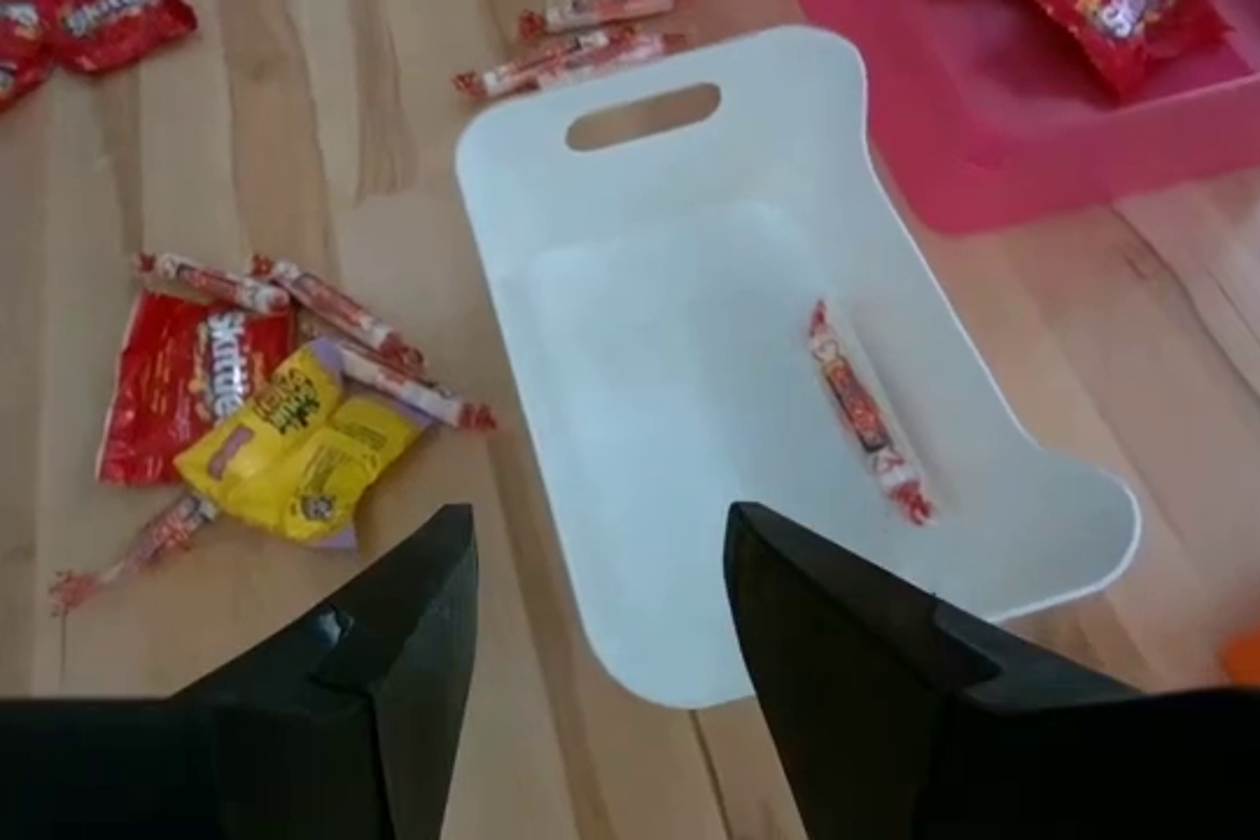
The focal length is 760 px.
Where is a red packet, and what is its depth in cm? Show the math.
Position in the image: (115, 47)
Edge pixels: (52, 37), (180, 37)
Size in the image = 180 − 52 = 128 px
Actual size ≈ 6.8 cm
Depth = focal length × actual size ÷ size in the image = 760 × 6.8 ÷ 128 = 40.4 cm
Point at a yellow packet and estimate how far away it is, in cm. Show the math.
Position in the image: (297, 400)
Edge pixels: (196, 488), (339, 361)
Size in the image = √((339 − 196)² + (488 − 361)²) = 191 px
Actual size ≈ 6.9 cm
Depth = focal length × actual size ÷ size in the image = 760 × 6.9 ÷ 191 = 27.5 cm
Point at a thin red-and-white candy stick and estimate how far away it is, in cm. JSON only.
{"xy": [323, 299], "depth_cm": 30.9}
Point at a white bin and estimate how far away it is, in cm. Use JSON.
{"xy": [670, 241], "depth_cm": 31.4}
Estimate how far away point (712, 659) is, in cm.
24.7
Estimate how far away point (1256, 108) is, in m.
0.263
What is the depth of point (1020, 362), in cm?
28.4
